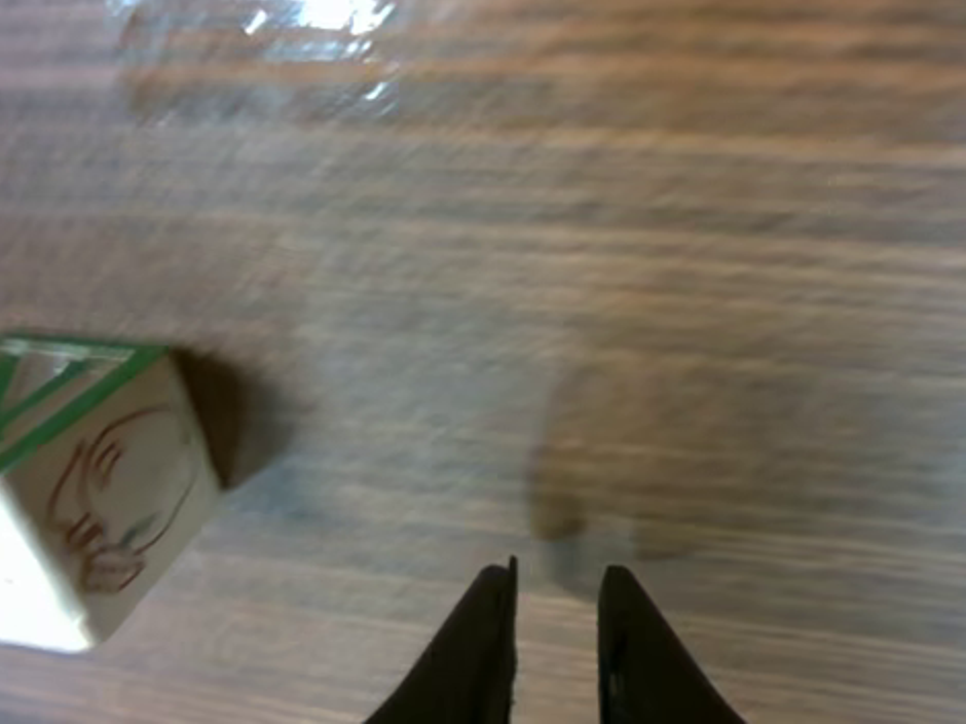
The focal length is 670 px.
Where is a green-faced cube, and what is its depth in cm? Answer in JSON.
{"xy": [62, 488], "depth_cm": 7.9}
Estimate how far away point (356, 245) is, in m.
0.082
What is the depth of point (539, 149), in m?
0.073
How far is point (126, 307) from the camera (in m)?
0.093
